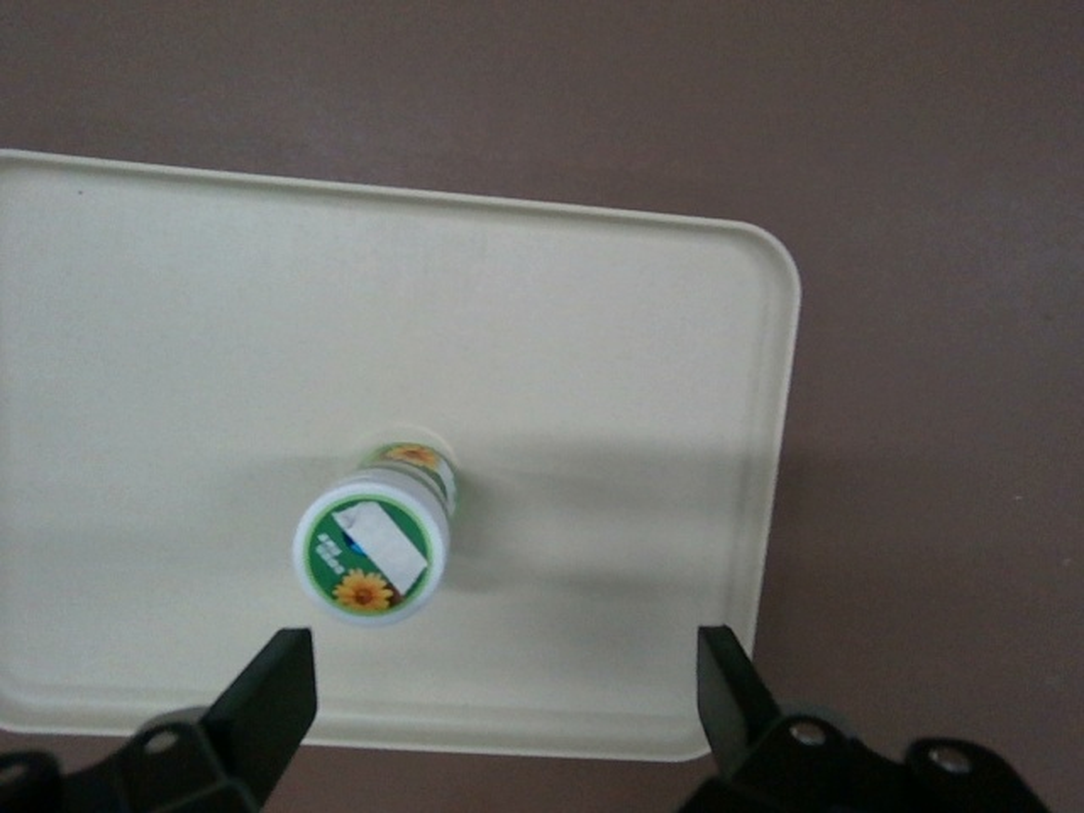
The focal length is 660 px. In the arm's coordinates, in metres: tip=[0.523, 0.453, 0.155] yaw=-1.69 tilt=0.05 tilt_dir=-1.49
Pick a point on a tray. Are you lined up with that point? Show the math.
Tray: at (215, 334)
Going straight down, the gripper lands at: (516, 477)
Offset right in the image ≈ -0.138 m
Offset up in the image ≈ 0.072 m
Image right, in the arm's axes = (cos(yaw), sin(yaw)) = (cos(-1.69), sin(-1.69)) = (-0.119, -0.993)
Image up, in the arm's axes = (-sin(yaw), cos(yaw)) = (0.993, -0.119)
Move = offset right * image right + offset up * image up = -0.138 * (-0.119, -0.993) + 0.072 * (0.993, -0.119) = (0.088, 0.128) m
Target = tip + move = (0.523, 0.453) + (0.088, 0.128) = (0.611, 0.581) m
Length of the move = sqrt(0.088^2 + 0.128^2) = 0.155 m
Lined up (within 0.02 m)? 0.155 >= 0.02, so no
